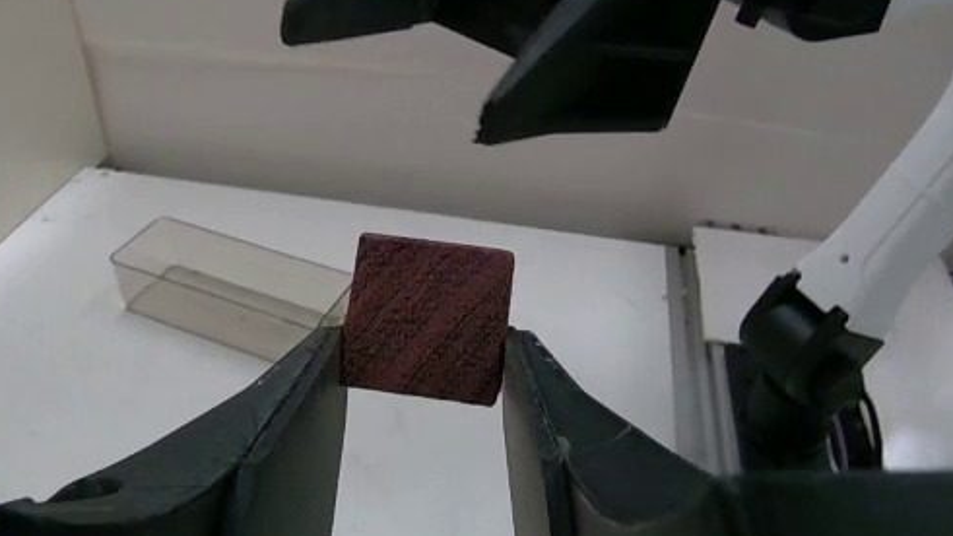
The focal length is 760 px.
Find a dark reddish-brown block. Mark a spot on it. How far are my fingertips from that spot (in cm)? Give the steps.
Where the fingertips would meet: pixel (420, 346), depth ≈ 14.9 cm
Dark reddish-brown block: pixel (429, 301), depth ≈ 14.3 cm
Ahead = object depth − fingertip depth = 14.3 − 14.9 = -0.6 cm
Right of the fingertips ≈ 0.2 cm
Down from the fingertips ≈ -0.9 cm
Distance = √(ahead² + right² + down²) = √((-0.6)² + 0.2² + (-0.9)²) = 1.1 cm
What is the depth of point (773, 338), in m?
0.56
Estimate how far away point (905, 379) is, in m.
0.69
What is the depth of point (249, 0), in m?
0.81
